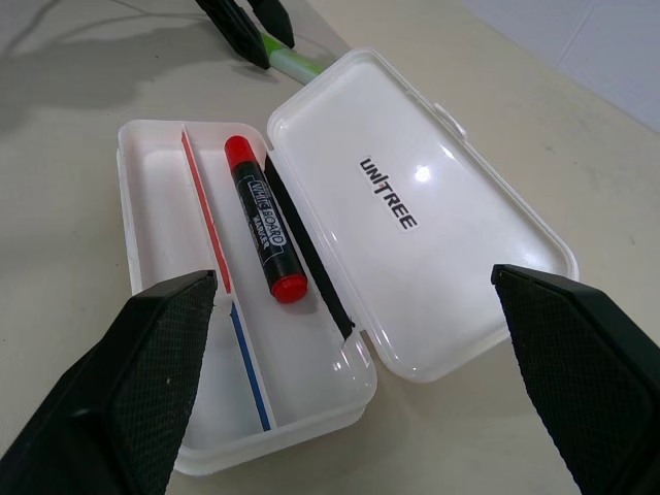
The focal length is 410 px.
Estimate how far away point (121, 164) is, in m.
0.215
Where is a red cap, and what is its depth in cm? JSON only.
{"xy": [290, 289], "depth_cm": 19.4}
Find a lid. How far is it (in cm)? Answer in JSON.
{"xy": [408, 217], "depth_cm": 19.0}
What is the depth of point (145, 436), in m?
0.063
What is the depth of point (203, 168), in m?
0.251
